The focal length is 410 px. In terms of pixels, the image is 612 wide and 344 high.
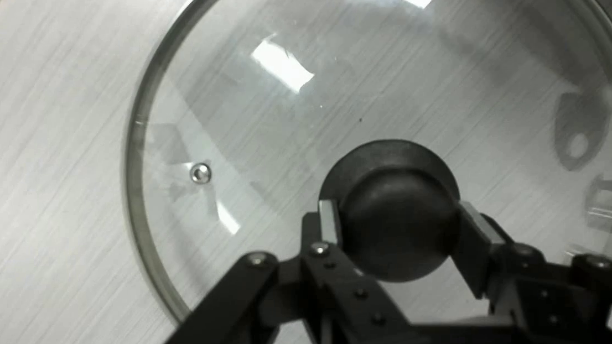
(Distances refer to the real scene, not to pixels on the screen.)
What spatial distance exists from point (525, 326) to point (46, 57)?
0.26 m

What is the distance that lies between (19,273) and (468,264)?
0.26 metres

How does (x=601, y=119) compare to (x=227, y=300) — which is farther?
(x=601, y=119)

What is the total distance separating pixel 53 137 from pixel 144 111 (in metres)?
0.06

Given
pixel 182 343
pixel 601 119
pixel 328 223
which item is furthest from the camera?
pixel 601 119

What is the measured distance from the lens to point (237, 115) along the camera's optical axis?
0.757 feet

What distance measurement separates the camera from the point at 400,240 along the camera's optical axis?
151 mm

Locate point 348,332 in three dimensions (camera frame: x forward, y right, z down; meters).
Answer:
(0.088, 0.009, 0.035)

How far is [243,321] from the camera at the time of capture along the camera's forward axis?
0.09 meters

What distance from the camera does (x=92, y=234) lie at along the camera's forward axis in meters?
0.25

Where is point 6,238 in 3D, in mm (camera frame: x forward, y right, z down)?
(253, -183, 41)

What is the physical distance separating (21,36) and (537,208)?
302mm

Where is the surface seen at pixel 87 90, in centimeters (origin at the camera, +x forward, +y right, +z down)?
(23.0, -12.1, -4.5)

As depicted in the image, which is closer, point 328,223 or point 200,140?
point 328,223

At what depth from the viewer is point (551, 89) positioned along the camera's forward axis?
0.715 ft

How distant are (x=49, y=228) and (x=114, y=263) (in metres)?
0.04

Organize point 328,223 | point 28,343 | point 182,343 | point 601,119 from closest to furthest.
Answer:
point 182,343
point 328,223
point 601,119
point 28,343

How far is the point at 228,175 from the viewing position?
23.9 cm

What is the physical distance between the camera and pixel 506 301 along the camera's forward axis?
10.7cm

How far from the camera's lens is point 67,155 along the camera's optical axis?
9.40 inches

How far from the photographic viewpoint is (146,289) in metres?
0.26

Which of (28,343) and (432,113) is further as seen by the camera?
(28,343)
